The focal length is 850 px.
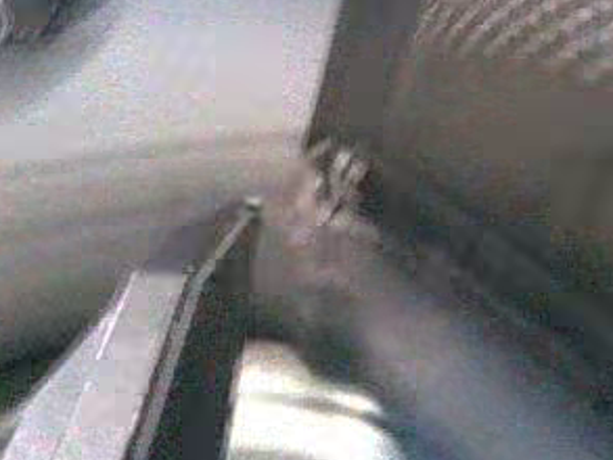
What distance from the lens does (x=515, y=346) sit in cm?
42.6

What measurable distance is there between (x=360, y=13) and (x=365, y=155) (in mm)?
86

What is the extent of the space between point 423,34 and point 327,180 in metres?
0.116

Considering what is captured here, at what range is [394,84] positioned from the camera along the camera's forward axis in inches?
18.96

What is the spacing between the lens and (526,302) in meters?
0.418

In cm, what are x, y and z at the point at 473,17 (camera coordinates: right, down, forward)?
(8.7, -11.1, 42.7)

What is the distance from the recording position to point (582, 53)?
14.74 inches

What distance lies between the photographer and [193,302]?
88 mm

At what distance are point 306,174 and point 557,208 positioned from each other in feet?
0.619

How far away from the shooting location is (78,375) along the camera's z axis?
83 millimetres

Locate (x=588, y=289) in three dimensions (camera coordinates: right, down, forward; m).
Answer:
(0.129, 0.028, 0.382)

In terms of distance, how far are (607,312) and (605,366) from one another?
0.079ft

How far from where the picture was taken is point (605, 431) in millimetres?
373

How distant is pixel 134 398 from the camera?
7.8 cm

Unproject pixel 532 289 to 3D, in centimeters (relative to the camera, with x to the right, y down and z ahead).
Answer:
(11.1, 2.9, 41.3)

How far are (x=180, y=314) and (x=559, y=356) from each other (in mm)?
345

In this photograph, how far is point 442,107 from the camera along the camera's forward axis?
454mm
